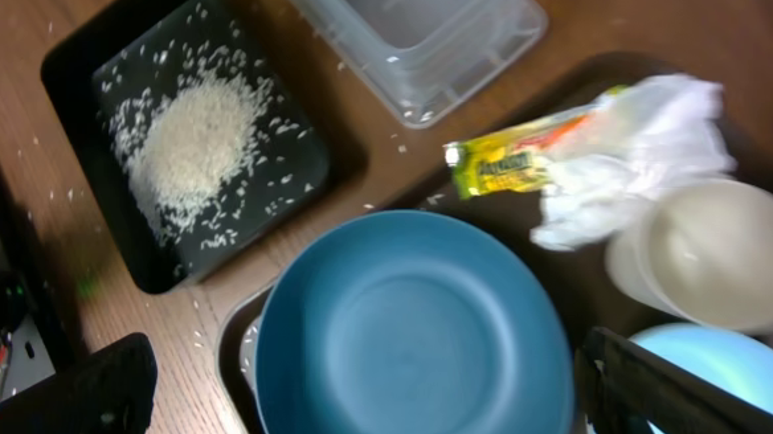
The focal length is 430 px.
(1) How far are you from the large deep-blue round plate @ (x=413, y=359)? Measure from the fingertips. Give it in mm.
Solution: 233 mm
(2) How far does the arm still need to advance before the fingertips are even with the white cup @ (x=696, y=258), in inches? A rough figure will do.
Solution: 5 in
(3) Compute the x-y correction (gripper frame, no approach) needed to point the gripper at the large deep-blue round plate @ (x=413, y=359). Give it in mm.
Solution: right 39 mm and down 157 mm
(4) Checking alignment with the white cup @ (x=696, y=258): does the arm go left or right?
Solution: right
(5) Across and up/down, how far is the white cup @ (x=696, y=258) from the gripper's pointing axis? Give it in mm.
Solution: right 177 mm and down 44 mm
